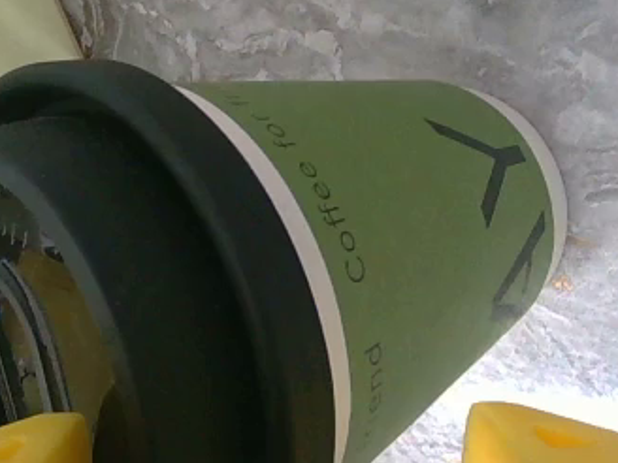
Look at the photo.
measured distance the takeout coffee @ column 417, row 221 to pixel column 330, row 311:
0.029 m
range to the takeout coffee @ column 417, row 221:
0.118 m
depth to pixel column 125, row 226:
0.085 m
